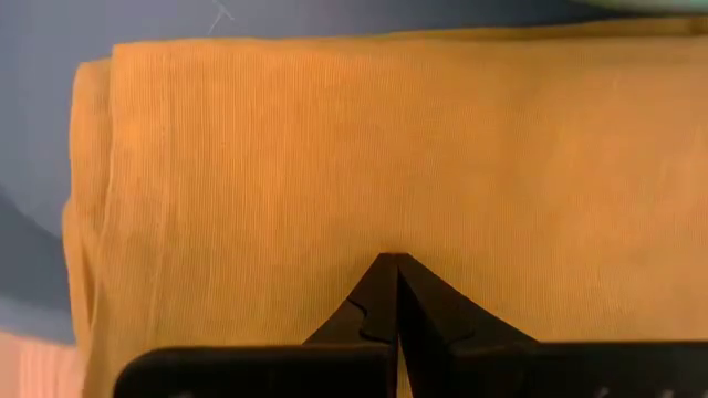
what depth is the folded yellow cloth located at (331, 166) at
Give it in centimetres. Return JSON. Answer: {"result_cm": 11}
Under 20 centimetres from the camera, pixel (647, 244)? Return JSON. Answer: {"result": true}
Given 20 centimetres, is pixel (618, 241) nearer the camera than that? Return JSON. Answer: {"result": true}
